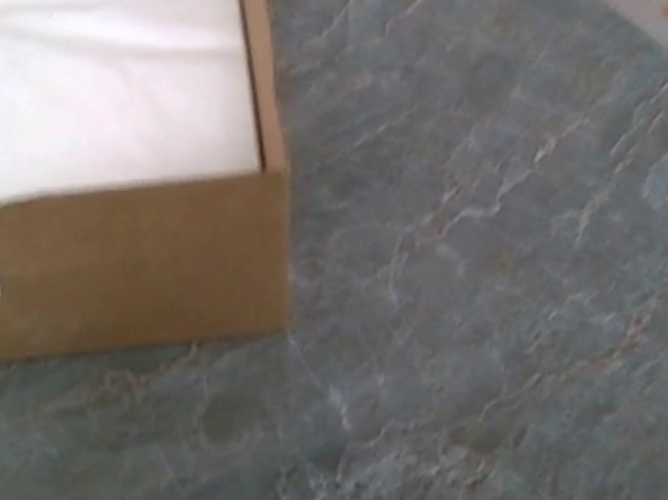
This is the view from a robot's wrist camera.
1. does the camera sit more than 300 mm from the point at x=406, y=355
no
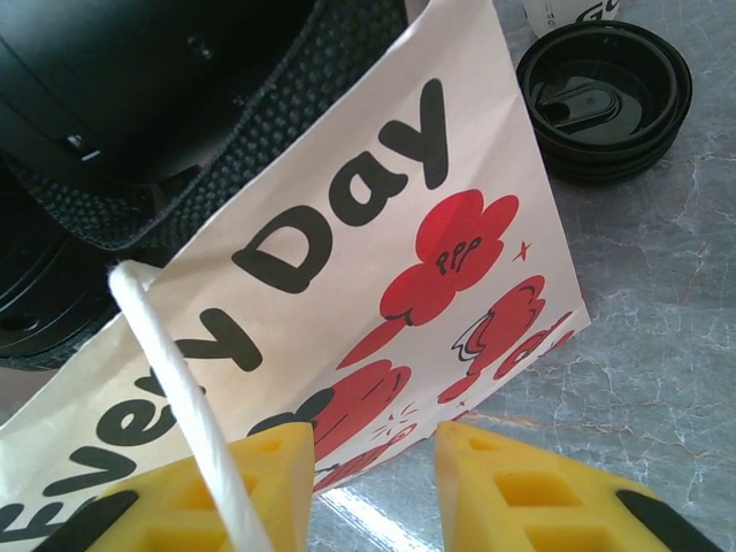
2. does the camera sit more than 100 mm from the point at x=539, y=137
yes
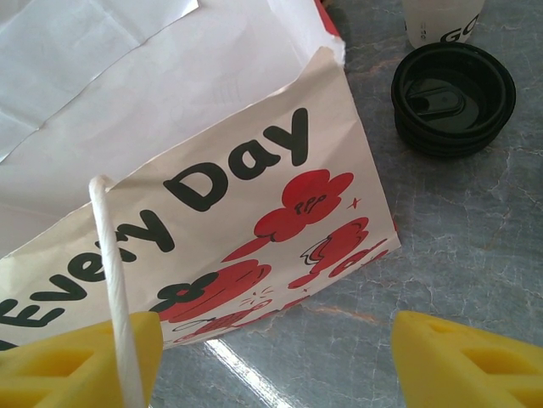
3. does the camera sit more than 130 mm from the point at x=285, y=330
yes
